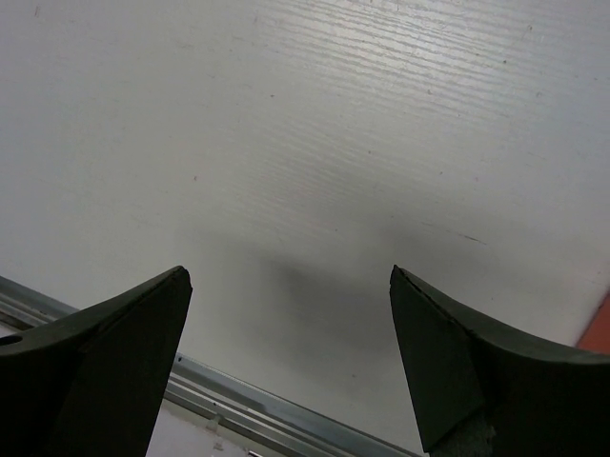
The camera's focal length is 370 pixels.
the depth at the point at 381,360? Around 0.245 m.
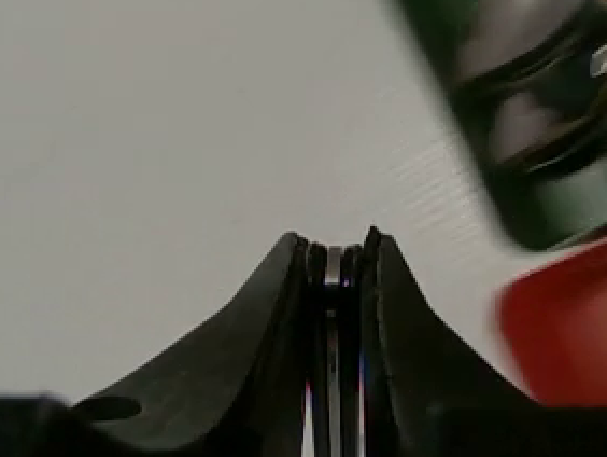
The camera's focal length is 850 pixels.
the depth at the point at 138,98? Around 0.435 m.
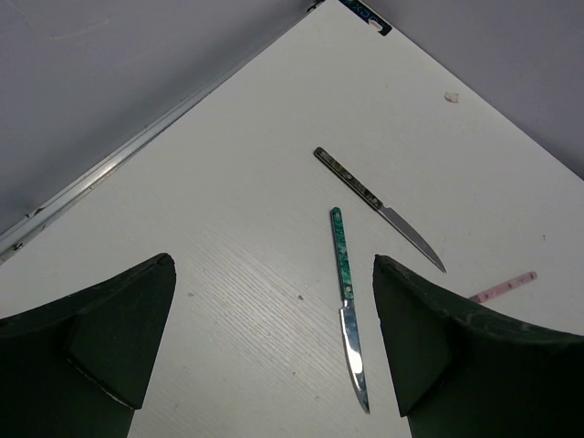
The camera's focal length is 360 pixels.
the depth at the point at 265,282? Around 0.402 m.
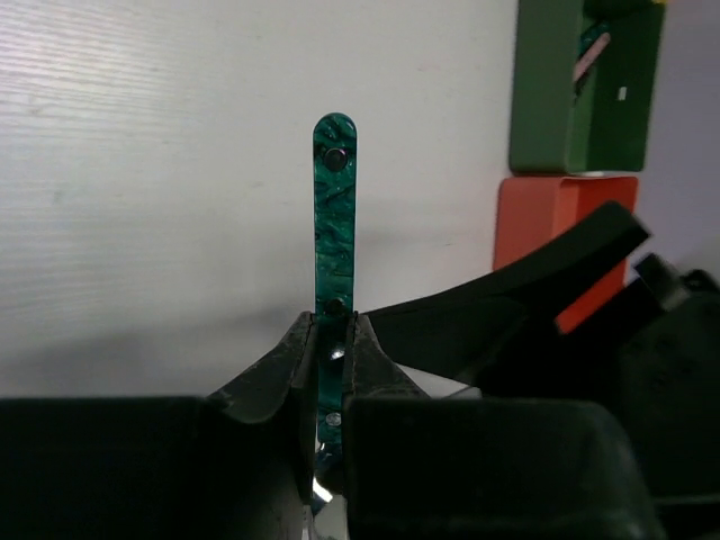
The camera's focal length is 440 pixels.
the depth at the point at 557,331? Around 0.181 m.
